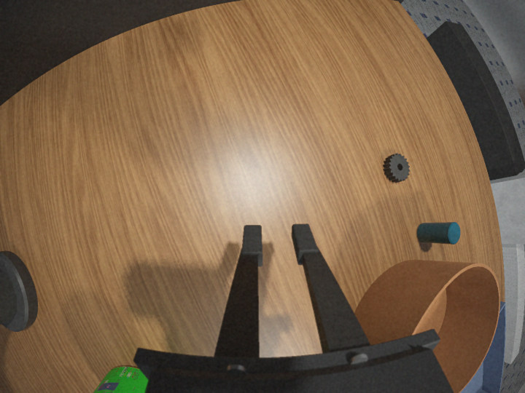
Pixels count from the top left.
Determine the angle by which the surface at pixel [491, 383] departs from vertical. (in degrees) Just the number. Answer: 0
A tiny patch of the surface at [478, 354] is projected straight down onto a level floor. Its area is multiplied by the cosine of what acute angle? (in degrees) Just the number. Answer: 88
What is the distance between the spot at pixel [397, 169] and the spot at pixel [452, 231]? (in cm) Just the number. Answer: 9
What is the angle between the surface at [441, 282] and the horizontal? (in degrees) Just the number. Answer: 89
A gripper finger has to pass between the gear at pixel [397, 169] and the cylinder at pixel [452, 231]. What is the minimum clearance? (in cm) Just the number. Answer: 6
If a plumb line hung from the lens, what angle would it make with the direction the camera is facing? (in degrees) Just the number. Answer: 10
